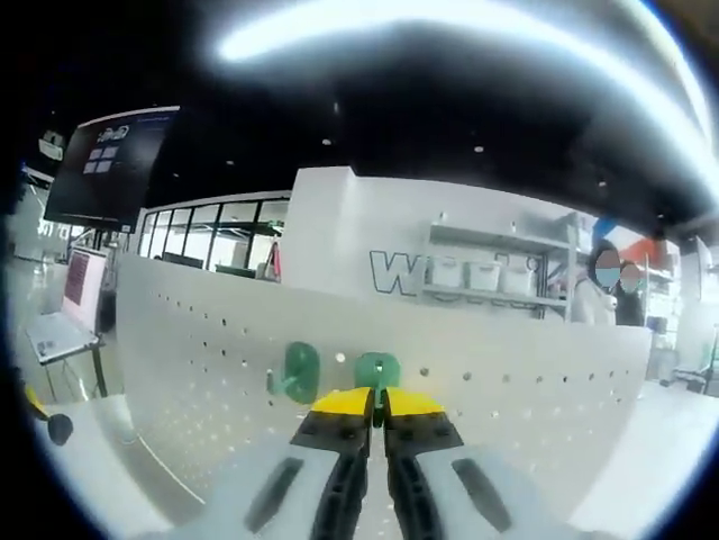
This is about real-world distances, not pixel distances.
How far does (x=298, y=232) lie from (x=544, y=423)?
2856 millimetres

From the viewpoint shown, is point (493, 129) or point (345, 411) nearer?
point (345, 411)

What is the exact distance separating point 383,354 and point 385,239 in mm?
2566

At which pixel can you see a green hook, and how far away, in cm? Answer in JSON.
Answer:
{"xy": [375, 371], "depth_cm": 13.0}

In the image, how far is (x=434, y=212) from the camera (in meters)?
2.57

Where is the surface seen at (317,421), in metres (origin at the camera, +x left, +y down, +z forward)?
(0.020, 0.052, 0.073)

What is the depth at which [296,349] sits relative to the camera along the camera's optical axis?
14.7 cm

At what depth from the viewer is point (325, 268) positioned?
2.60 m

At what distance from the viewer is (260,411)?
0.487 feet

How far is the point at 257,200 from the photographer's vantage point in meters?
3.62

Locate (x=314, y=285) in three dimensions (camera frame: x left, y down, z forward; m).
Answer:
(0.658, 0.104, 2.601)

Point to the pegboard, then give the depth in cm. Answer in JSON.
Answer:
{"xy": [504, 395], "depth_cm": 11.9}

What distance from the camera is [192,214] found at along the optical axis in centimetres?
412.9

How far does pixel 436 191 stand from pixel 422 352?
2.76 meters

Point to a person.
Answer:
[600,299]

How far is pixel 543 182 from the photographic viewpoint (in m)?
2.10

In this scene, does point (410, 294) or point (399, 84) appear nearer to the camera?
point (399, 84)

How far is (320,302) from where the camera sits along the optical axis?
147 mm

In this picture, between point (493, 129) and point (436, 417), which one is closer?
point (436, 417)

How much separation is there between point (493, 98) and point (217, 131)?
2950 millimetres
